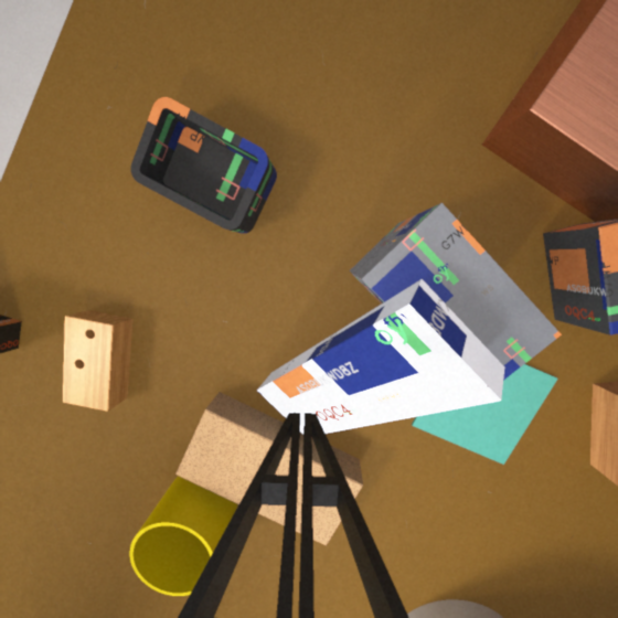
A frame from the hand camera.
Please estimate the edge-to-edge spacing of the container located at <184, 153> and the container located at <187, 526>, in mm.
192
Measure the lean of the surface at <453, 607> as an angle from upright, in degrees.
6
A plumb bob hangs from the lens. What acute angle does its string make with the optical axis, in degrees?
11
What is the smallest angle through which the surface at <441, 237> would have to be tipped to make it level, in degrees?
0
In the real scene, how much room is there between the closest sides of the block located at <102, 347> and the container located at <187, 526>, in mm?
77
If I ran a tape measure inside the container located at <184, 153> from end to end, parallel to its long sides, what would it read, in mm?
62
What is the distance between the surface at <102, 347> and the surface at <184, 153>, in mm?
145
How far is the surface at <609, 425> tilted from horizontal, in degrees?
90
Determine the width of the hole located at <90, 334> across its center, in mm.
7
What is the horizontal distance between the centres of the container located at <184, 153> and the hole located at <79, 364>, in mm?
162
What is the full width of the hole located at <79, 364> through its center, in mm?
7
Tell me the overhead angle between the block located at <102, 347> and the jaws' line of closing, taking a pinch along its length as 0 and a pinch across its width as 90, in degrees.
82
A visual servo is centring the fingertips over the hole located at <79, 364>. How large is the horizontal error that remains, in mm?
171
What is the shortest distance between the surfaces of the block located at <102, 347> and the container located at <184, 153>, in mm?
95
